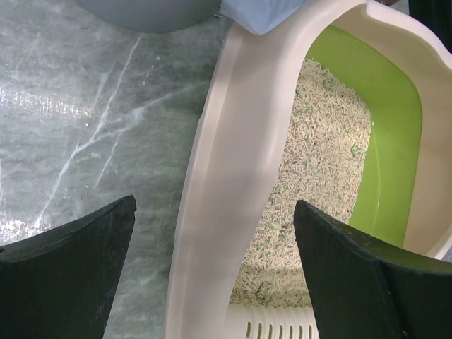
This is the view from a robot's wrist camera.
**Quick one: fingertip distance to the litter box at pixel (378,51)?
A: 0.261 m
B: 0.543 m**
A

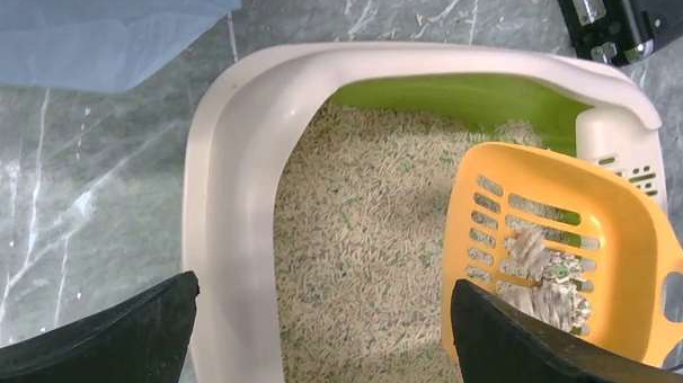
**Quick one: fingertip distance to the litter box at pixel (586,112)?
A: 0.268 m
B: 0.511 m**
A

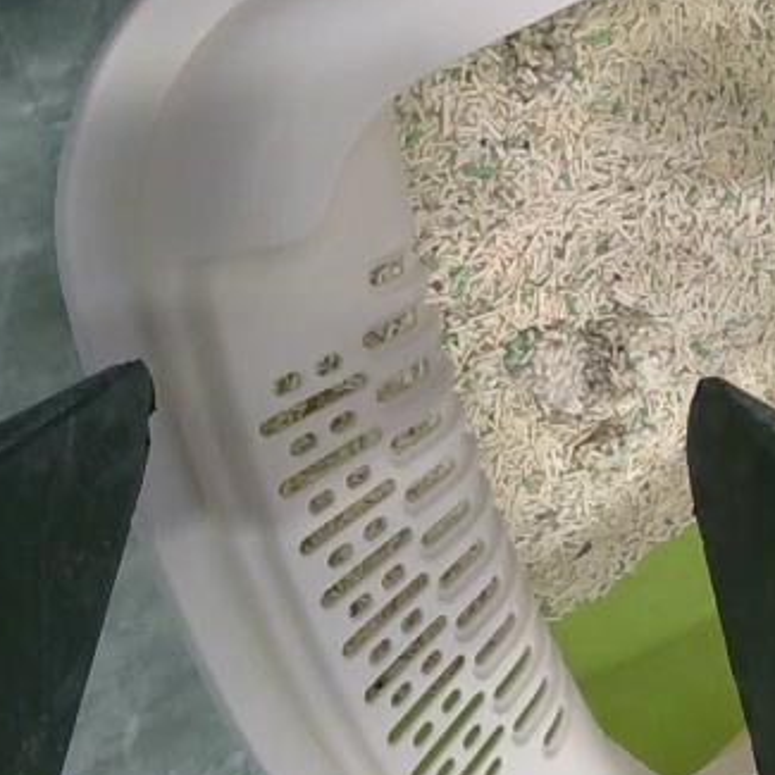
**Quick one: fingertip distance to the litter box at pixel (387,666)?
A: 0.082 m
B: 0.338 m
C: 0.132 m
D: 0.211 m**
A

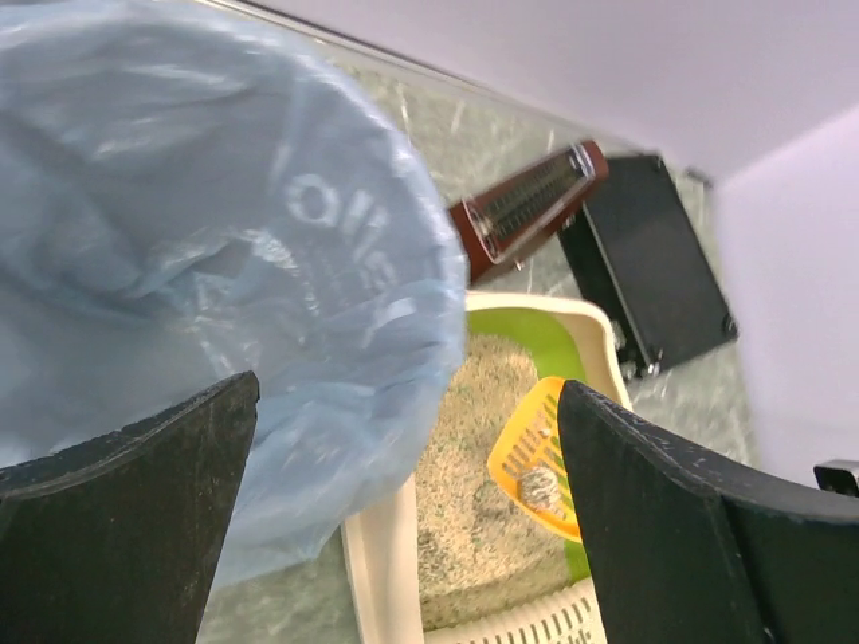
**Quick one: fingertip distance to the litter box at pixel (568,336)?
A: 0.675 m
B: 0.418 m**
B

